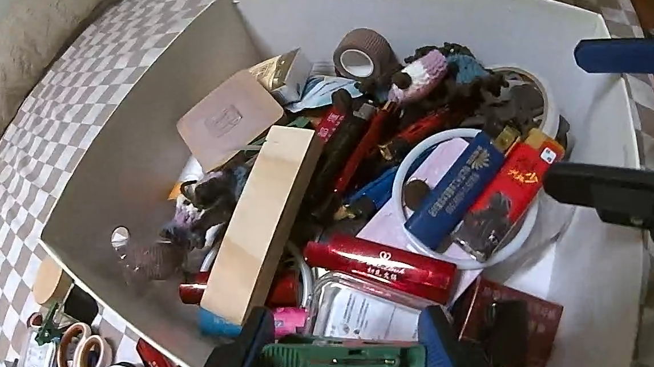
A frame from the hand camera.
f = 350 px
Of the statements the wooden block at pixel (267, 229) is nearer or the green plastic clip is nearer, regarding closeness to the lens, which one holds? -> The green plastic clip is nearer.
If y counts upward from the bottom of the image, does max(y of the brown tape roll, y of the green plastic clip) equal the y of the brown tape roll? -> Yes.
